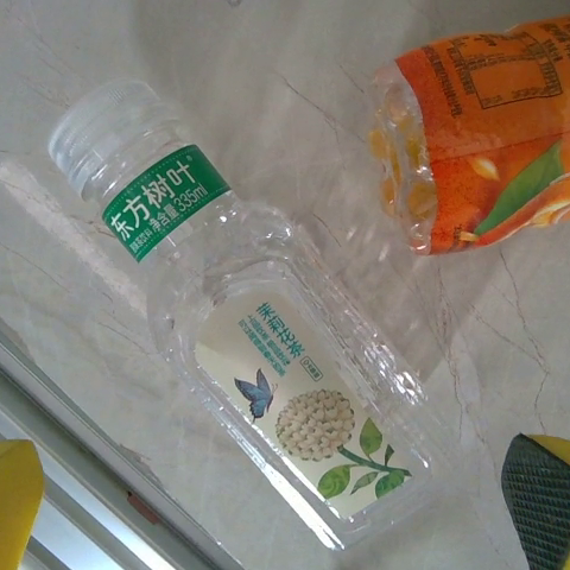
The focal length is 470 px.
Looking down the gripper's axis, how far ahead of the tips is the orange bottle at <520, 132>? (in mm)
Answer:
about 52 millimeters
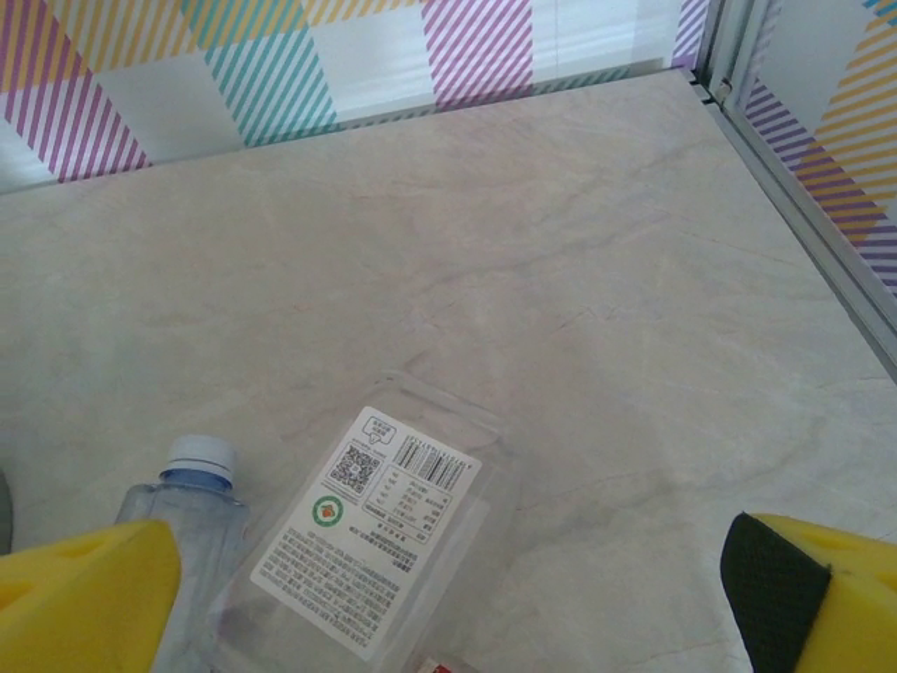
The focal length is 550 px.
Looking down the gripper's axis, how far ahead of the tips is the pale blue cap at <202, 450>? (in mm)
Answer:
about 142 millimeters
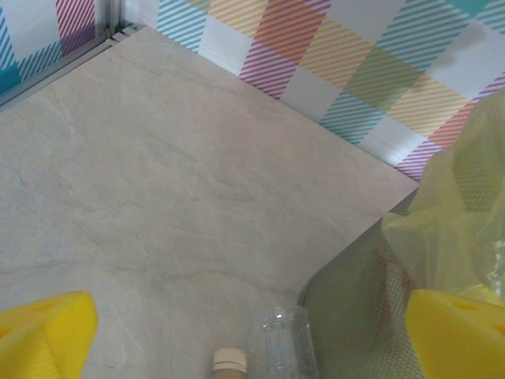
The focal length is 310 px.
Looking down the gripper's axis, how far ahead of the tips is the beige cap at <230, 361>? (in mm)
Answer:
about 120 millimeters
